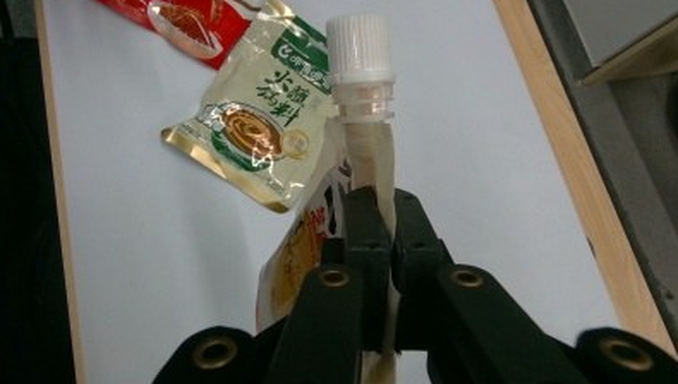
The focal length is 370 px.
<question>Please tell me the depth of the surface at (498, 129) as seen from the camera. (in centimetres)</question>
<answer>Approximately 42.8 centimetres.</answer>
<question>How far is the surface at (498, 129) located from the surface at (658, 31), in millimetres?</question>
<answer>I get 1183 millimetres.</answer>
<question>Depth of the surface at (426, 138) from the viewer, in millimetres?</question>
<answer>It's roughly 396 millimetres from the lens.</answer>
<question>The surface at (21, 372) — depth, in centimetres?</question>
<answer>29.8 centimetres, roughly.</answer>
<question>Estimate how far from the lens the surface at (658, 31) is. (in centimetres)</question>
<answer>115.8 centimetres or so.</answer>
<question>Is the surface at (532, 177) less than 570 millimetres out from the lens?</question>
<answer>Yes</answer>
